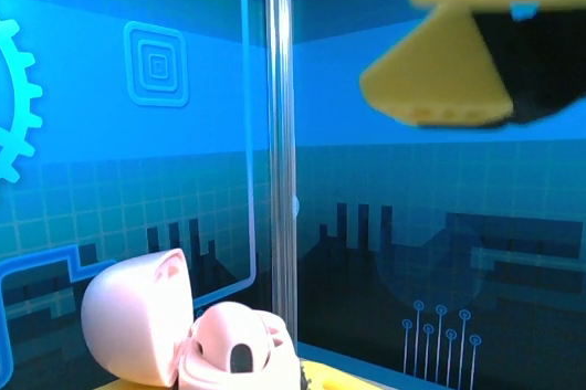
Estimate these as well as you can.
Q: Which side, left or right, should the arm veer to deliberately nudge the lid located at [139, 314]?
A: Left
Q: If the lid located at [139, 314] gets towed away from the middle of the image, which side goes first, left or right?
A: Left
